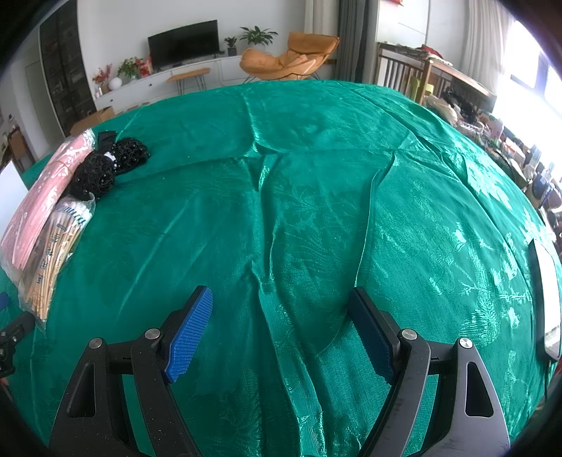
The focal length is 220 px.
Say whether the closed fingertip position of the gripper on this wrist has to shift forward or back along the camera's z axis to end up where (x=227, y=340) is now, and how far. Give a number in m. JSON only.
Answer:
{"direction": "back", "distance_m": 0.029}

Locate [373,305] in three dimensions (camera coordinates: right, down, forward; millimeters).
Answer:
(43, 33, 89)

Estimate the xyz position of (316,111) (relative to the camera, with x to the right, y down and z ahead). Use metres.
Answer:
(0.057, -0.182, 0.286)

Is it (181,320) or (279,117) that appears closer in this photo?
(181,320)

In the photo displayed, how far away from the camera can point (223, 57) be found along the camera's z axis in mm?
1872

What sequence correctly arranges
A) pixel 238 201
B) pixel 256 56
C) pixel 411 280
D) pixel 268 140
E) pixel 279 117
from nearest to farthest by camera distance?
pixel 411 280
pixel 238 201
pixel 268 140
pixel 279 117
pixel 256 56

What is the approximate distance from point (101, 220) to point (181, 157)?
0.108 metres

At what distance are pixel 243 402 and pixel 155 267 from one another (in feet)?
0.324

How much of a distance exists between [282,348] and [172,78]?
266.3 centimetres

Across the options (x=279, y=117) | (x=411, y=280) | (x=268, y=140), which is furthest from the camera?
(x=279, y=117)

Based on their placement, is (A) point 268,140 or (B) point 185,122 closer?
(A) point 268,140

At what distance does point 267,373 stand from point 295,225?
9.5 centimetres

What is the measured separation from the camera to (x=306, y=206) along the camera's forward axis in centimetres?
15.9

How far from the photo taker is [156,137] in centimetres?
25.3

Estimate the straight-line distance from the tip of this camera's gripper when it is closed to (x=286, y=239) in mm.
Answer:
35

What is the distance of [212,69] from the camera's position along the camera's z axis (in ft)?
6.139

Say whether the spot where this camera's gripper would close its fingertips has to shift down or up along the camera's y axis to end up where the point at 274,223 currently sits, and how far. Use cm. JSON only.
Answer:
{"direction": "up", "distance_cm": 4.3}

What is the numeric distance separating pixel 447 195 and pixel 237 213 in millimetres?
206

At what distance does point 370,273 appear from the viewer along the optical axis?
0.124 meters

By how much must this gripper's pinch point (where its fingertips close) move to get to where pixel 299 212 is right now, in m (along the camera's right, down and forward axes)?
(0.014, -0.051, 0.026)

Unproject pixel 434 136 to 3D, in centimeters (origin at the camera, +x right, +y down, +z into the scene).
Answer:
(25.0, -15.5, 25.7)

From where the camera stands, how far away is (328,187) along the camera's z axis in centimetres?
17.4

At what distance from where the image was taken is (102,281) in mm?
118

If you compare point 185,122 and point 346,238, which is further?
point 185,122

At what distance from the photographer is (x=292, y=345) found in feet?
0.325

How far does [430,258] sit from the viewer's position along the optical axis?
0.129 meters
